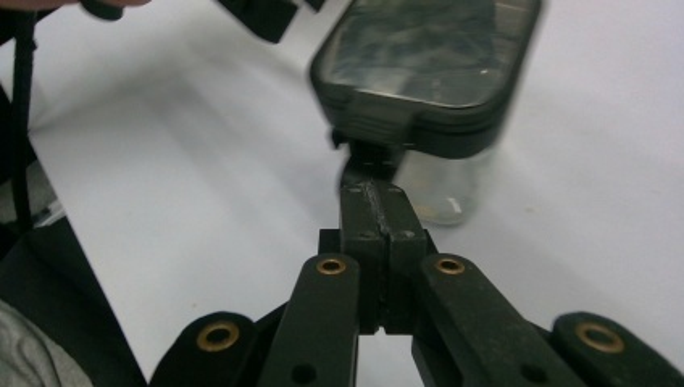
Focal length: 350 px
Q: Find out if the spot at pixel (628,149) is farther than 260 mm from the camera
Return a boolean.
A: False
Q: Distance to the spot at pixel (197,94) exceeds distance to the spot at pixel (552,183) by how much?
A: Around 95 mm deeper.
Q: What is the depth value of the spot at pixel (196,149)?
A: It's roughly 246 mm from the lens.
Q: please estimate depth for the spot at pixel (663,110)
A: That's 183 mm.
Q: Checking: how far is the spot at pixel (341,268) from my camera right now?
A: Close to 70 mm.
